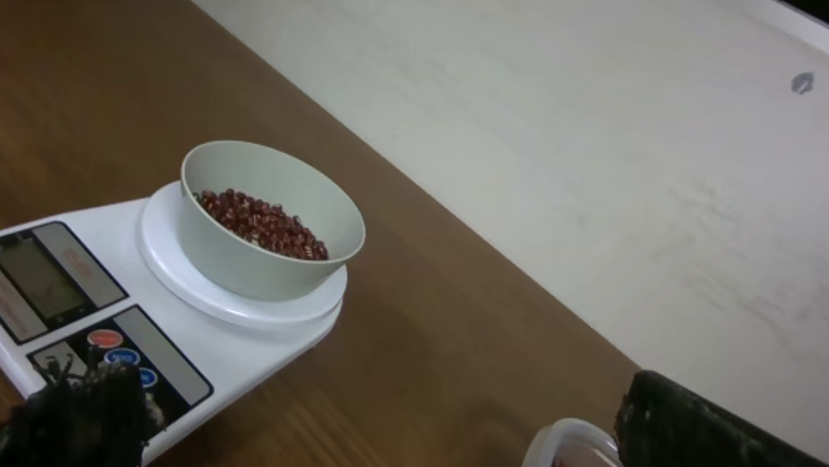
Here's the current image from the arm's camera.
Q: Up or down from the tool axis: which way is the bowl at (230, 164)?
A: down
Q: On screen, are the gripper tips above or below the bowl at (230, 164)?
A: Below
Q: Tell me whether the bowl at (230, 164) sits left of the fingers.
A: Yes
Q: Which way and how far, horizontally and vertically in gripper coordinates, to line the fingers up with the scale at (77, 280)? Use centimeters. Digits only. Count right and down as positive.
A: (-17.0, 7.4)
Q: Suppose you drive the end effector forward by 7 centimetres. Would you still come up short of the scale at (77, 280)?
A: Yes
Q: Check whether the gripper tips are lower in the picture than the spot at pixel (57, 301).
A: Yes
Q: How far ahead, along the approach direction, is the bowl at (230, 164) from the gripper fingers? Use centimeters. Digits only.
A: 25.5
